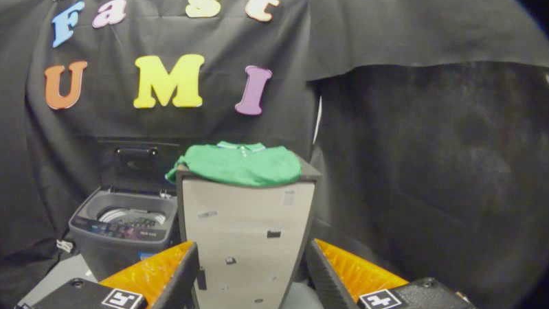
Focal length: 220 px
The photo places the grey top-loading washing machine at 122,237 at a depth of twenty-one inches.
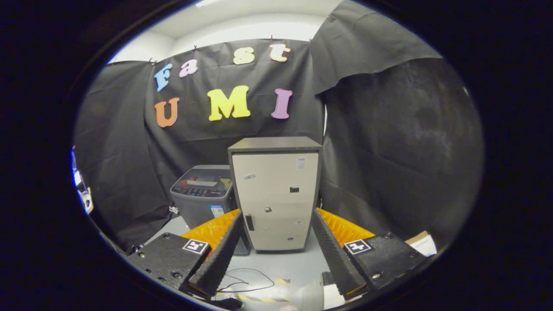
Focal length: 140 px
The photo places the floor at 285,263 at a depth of thirty inches.
